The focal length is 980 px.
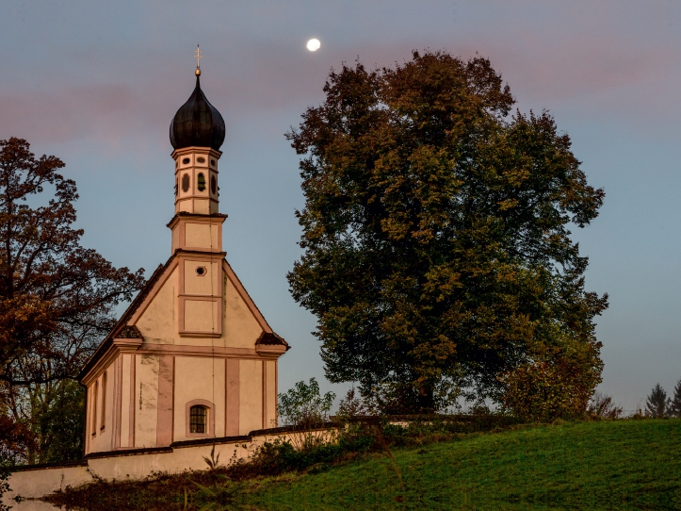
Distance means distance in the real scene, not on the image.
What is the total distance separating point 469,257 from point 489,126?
4.87 meters

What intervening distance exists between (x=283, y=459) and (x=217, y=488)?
319 cm

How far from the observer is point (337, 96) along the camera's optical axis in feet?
119

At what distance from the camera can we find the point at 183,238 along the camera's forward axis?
33.1m

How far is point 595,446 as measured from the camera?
66.7 ft

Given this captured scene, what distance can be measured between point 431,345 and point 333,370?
15.3 feet

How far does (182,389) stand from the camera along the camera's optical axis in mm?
31196

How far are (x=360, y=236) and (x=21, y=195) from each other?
13.3 meters

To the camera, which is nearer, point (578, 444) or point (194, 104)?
point (578, 444)

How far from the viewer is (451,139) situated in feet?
110

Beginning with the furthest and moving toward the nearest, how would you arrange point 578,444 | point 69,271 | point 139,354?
point 69,271 → point 139,354 → point 578,444

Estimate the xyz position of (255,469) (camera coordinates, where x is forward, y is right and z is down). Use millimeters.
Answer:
(24638, -2130, 5360)

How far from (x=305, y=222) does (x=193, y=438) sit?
876 centimetres

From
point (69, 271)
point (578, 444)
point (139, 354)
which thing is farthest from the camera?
point (69, 271)

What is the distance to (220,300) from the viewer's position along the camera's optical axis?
1281 inches

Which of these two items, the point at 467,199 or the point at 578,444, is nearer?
the point at 578,444

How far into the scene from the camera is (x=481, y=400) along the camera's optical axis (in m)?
33.0

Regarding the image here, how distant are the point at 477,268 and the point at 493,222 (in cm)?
186

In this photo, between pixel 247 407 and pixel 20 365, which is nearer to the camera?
pixel 247 407

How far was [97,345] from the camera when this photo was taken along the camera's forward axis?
40.4m

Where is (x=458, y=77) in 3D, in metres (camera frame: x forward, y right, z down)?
(34.35, 4.12, -6.22)

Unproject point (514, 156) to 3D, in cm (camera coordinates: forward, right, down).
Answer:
(3332, 592, -334)

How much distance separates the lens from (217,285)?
3265 cm
